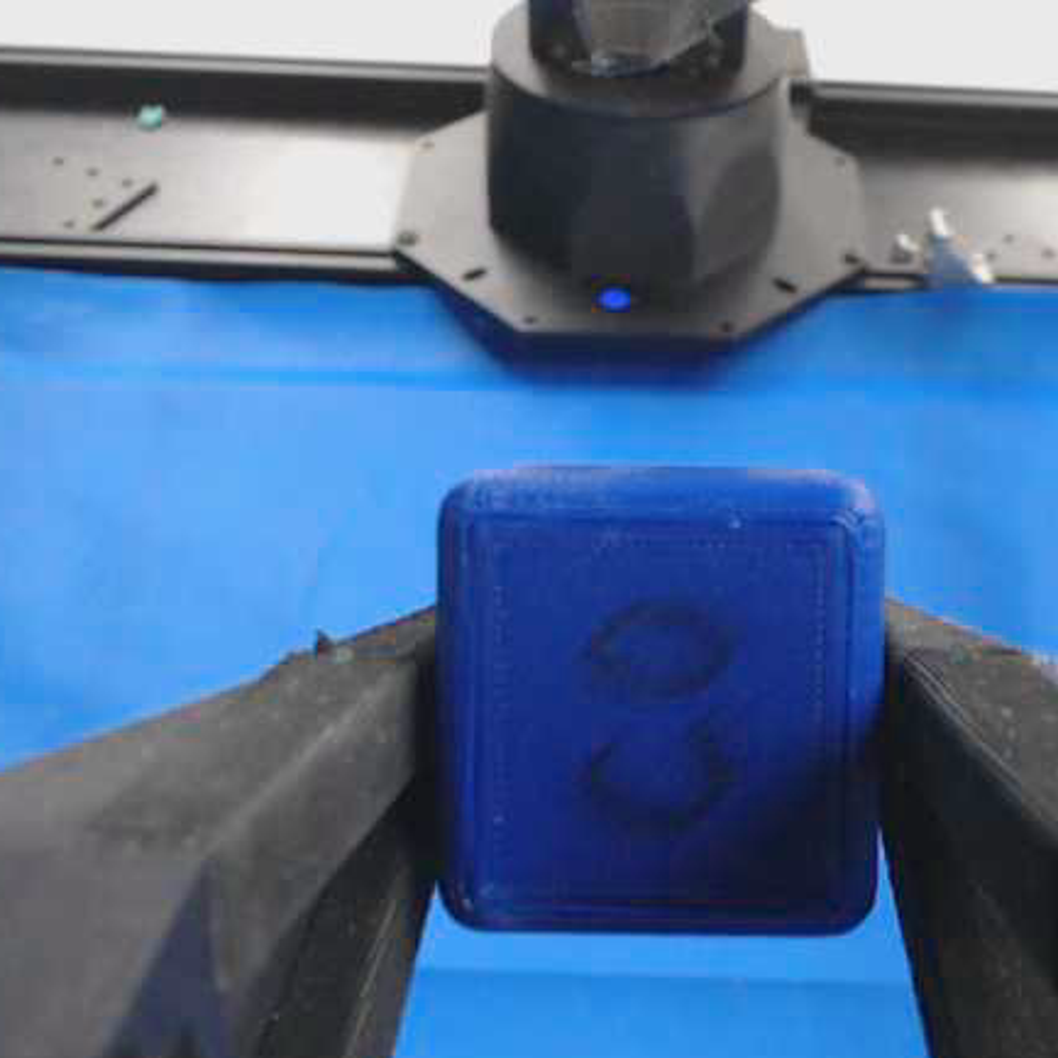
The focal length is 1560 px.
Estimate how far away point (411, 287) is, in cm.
65.1
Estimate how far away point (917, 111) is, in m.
0.790
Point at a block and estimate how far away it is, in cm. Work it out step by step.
Pixel: (658, 736)
Opposite edges: (659, 467), (659, 932)
Size in pixels = 932 - 467 = 465 px
Real size ≈ 4.1 cm
Distance = focal length * real size / size in pixels = 1560 * 4.1 / 465 = 13.8 cm
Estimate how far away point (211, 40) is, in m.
0.828
